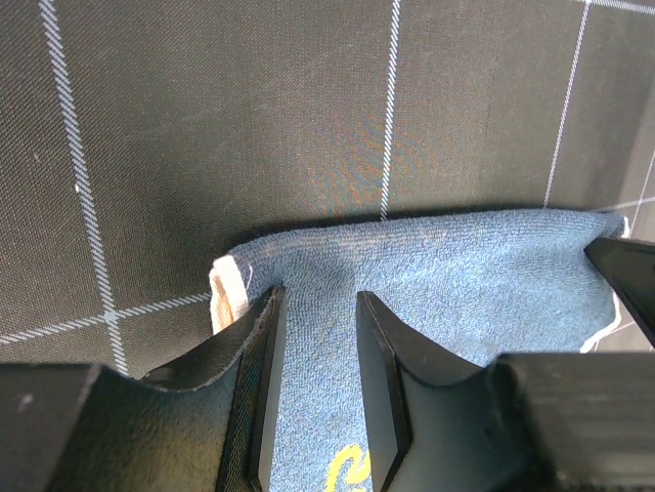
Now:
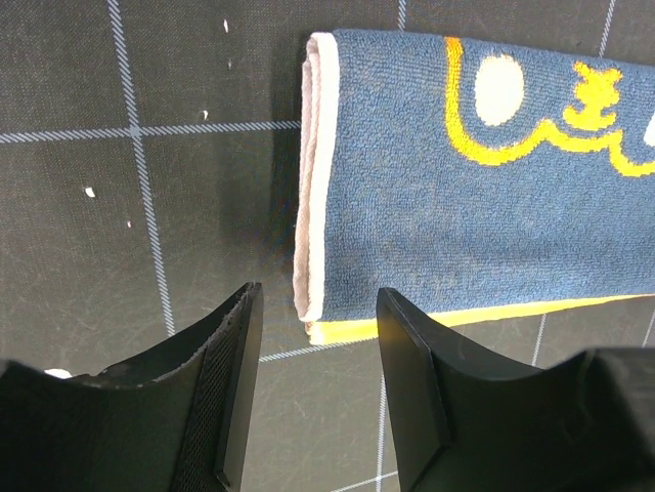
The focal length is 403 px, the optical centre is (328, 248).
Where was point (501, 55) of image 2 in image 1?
hidden
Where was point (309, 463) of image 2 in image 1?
out of view
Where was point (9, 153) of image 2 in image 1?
out of view
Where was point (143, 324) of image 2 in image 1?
out of view
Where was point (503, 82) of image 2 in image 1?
hidden
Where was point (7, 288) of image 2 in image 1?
out of view
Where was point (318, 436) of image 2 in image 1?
out of view
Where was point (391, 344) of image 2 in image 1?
on the gripper
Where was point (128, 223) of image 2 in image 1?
out of view
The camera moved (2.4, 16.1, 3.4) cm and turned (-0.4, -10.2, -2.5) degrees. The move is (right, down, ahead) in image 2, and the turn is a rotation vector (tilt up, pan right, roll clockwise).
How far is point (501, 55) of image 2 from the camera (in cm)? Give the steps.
Same point in image 1: hidden, so can't triangulate
Depth by eye ~ 15.5 cm
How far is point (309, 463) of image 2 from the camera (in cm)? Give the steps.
Same point in image 1: out of view, so can't triangulate
Depth by eye ~ 22.9 cm
